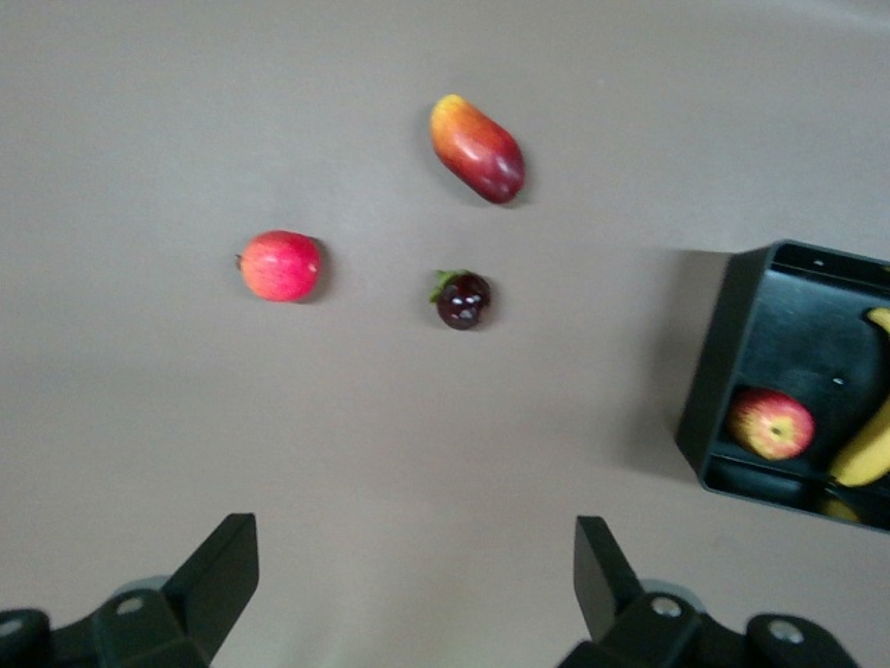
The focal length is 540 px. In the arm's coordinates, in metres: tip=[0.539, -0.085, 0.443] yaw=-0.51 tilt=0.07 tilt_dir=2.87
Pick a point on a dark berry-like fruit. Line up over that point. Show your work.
Dark berry-like fruit: pixel (462, 295)
Spot straight below the gripper: (468, 352)
Gap right in the image ≈ -0.003 m
Gap up in the image ≈ 0.066 m
Image right, in the arm's axes = (cos(yaw), sin(yaw)) = (cos(-0.51), sin(-0.51)) = (0.873, -0.488)
Image up, in the arm's axes = (-sin(yaw), cos(yaw)) = (0.488, 0.873)
Move = gap right · image right + gap up · image up = -0.003 · (0.873, -0.488) + 0.066 · (0.488, 0.873) = (0.030, 0.059) m
Target = tip + move = (0.539, -0.085) + (0.030, 0.059) = (0.569, -0.026) m
Distance to move = √(0.030² + 0.059²) = 0.066 m
Already lined up (within 0.02 m)? 0.066 ≥ 0.02, so no
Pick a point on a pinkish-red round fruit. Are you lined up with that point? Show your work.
Pinkish-red round fruit: pixel (280, 263)
Spot straight below the gripper: (468, 352)
Gap right in the image ≈ -0.186 m
Gap up in the image ≈ 0.102 m
Image right, in the arm's axes = (cos(yaw), sin(yaw)) = (cos(-0.51), sin(-0.51)) = (0.873, -0.488)
Image up, in the arm's axes = (-sin(yaw), cos(yaw)) = (0.488, 0.873)
Move = gap right · image right + gap up · image up = -0.186 · (0.873, -0.488) + 0.102 · (0.488, 0.873) = (-0.113, 0.180) m
Target = tip + move = (0.539, -0.085) + (-0.113, 0.180) = (0.426, 0.095) m
Distance to move = √((-0.113)² + 0.180²) = 0.213 m
Lined up (within 0.02 m)? 0.213 ≥ 0.02, so no
